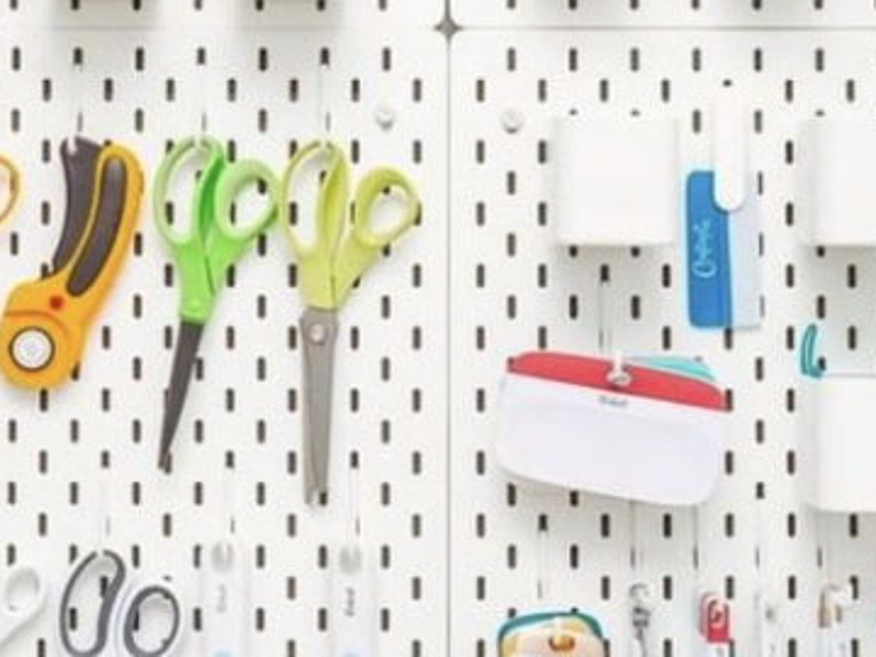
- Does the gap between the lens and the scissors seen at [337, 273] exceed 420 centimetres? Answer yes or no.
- no
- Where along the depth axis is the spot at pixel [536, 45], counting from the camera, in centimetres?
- 202.0 centimetres, roughly.
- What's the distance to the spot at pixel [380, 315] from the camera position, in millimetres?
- Depth: 2015 millimetres.
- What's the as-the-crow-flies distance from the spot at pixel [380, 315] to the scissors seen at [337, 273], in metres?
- Straight line: 0.042 metres.
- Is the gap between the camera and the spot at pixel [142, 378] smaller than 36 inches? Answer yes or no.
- no
